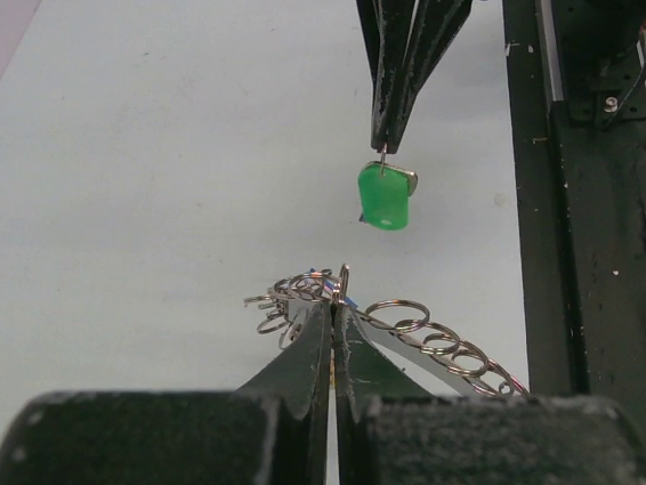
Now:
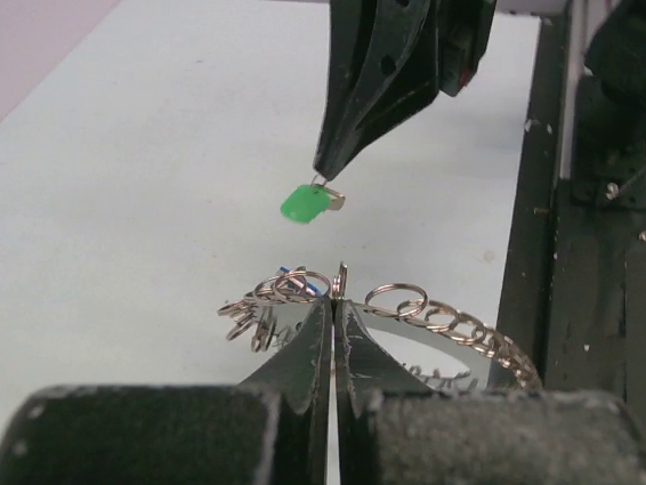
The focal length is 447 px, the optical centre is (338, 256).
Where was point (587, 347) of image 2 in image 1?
[616, 272]
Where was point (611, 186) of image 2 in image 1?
[609, 101]
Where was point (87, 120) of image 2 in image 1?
[47, 144]
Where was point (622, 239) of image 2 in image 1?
[630, 153]
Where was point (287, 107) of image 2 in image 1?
[253, 85]
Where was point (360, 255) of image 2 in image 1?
[368, 227]
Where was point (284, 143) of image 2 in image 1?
[261, 124]
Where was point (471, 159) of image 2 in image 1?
[458, 100]
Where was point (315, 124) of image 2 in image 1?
[288, 97]
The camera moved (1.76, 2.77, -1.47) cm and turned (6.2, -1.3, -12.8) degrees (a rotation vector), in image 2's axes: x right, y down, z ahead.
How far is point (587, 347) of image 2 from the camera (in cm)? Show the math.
In image 1: (616, 272)
Lens distortion: small
Without the rotation = (616, 272) rotated by (-6.2, 1.3, 12.8) degrees = (619, 386)
Parallax in y = 386 - 347 = 39 px
Pixels from centre = 386 - 256 = 130 px
Depth = (focal length · move down - pixels from centre · move ahead) / parallax = (447 · 2.77 - 130 · (-1.47)) / 39 = (1238.19 - (-191.1)) / 39 = 1429.29 / 39 = 36.6 cm
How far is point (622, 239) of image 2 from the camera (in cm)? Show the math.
In image 1: (630, 153)
Lens distortion: small
Without the rotation = (630, 153) rotated by (-6.2, 1.3, 12.8) degrees = (652, 269)
Parallax in x = 652 - 622 = 30 px
Pixels from centre = 652 - 338 = 314 px
Depth = (focal length · move right - pixels from centre · move ahead) / parallax = (447 · 1.76 - 314 · (-1.47)) / 30 = (786.72 - (-461.58)) / 30 = 1248.3 / 30 = 41.6 cm
